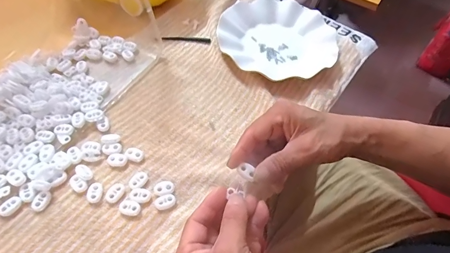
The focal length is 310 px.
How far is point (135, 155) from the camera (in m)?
0.36
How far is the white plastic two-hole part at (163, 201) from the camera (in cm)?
33.6
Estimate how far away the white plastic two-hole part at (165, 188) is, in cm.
34.4
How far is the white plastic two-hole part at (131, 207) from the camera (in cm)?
32.9
